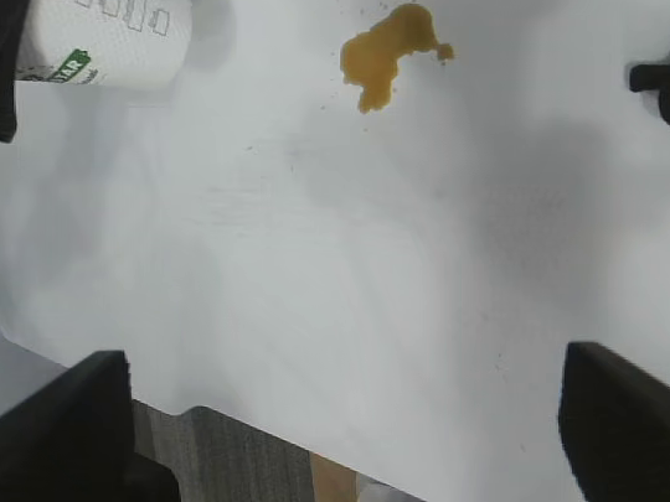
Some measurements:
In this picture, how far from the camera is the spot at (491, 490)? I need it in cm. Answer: Looks like 35 centimetres.
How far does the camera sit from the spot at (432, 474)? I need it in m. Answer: Approximately 0.37 metres.
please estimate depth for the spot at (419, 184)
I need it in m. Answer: I'd estimate 0.34 metres.
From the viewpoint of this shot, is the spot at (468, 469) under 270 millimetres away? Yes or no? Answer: no
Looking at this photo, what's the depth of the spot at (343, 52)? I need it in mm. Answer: Somewhere near 359 millimetres.
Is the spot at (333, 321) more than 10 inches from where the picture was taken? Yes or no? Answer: yes
